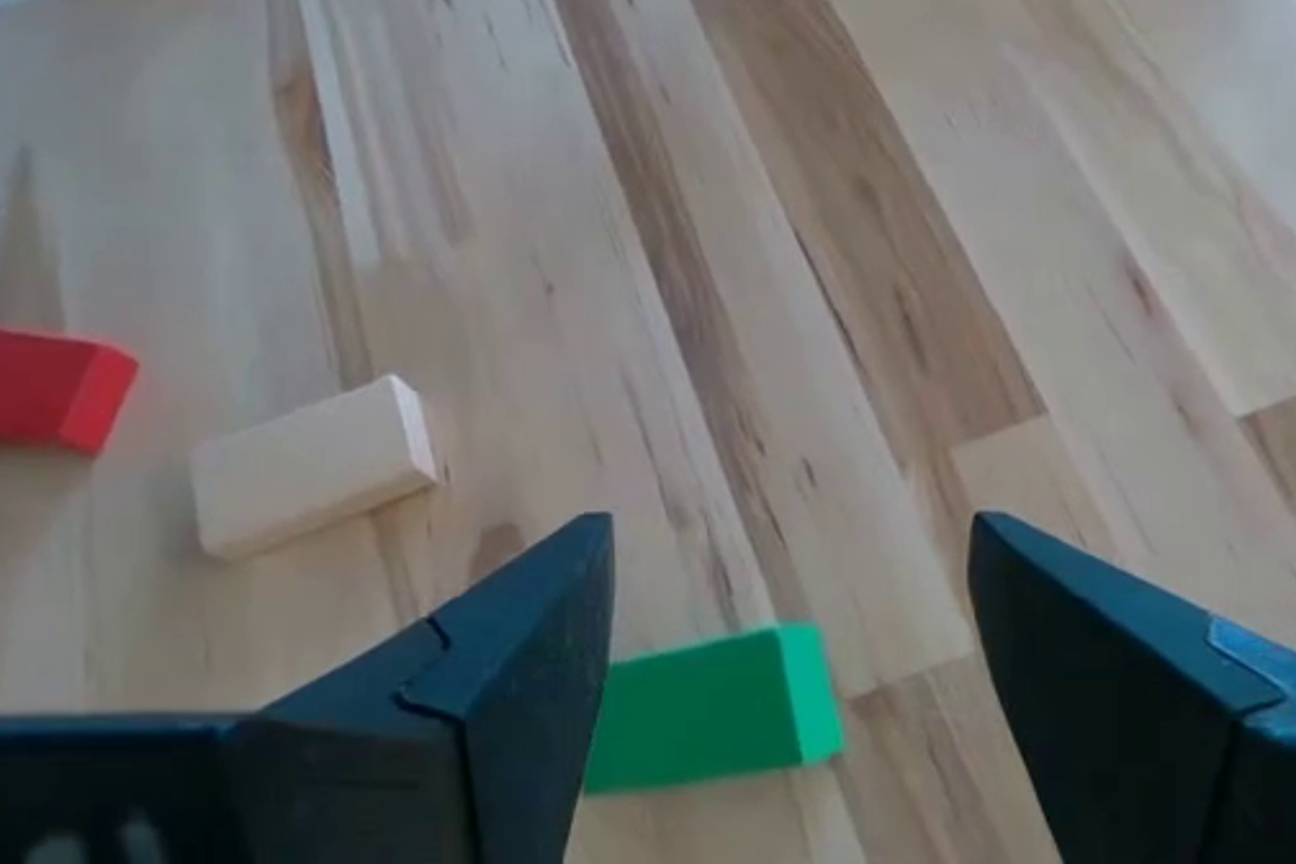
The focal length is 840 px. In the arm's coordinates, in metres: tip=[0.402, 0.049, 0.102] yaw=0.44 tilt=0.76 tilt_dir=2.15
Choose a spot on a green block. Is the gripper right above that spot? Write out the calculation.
Green block: at (705, 705)
Spot straight below the gripper: (822, 639)
Error right in the image ≈ -0.027 m
Error up in the image ≈ -0.016 m
Image right, in the arm's axes = (cos(yaw), sin(yaw)) = (cos(0.44), sin(0.44)) = (0.905, 0.426)
Image up, in the arm's axes = (-sin(yaw), cos(yaw)) = (-0.426, 0.905)
Move = error right * image right + error up * image up = -0.027 * (0.905, 0.426) + (-0.016) * (-0.426, 0.905) = (-0.018, -0.026) m
New position = tip + move = (0.402, 0.049) + (-0.018, -0.026) = (0.384, 0.023) m
Length of the move = sqrt((-0.018)^2 + (-0.026)^2) = 0.032 m
Lined up (within 0.02 m)? 0.032 >= 0.02, so no
